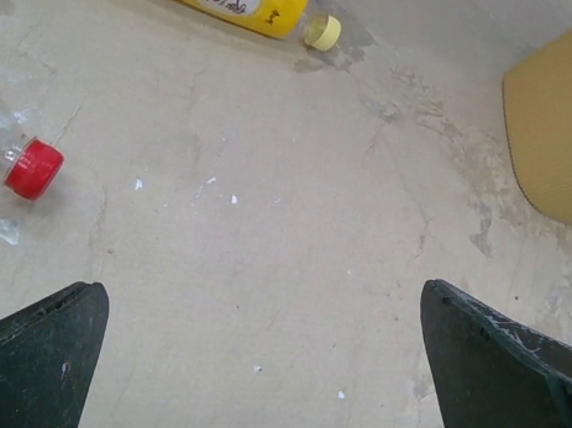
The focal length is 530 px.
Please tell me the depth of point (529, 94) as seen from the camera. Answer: ~0.588 metres.
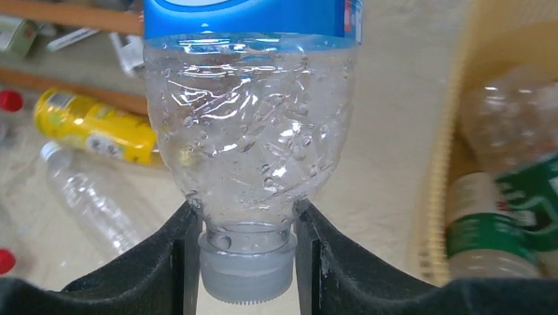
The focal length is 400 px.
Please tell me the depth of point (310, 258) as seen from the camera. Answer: ~0.102 metres.
